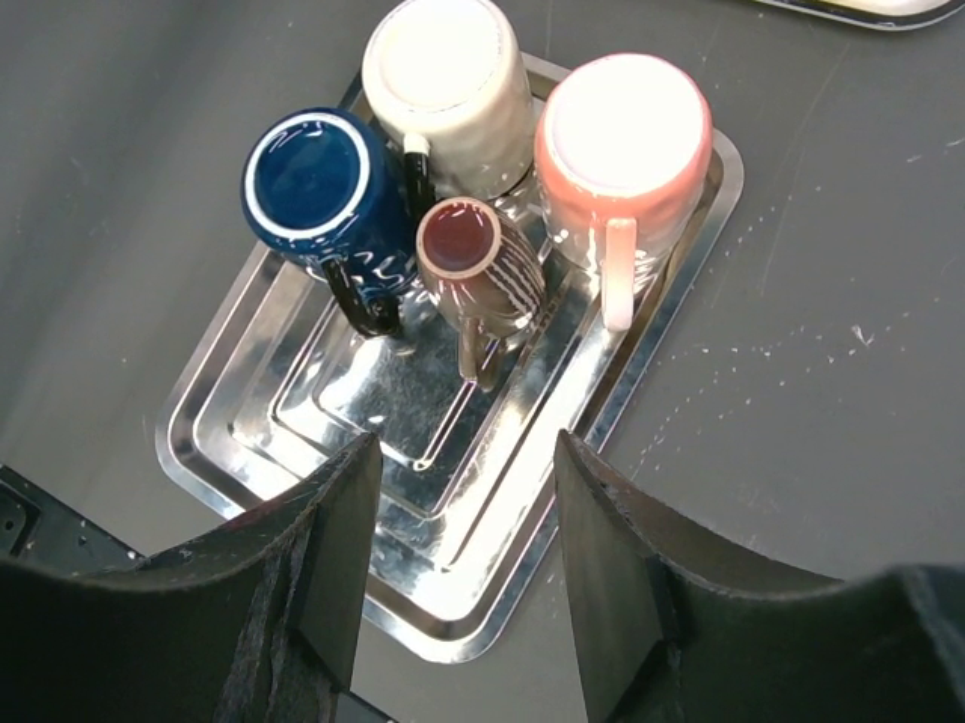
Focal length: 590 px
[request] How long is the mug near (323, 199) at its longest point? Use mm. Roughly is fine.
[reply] around 112 mm
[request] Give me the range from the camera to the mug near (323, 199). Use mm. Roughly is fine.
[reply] Roughly 303 mm.
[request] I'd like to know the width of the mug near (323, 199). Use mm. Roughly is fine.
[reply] 70 mm
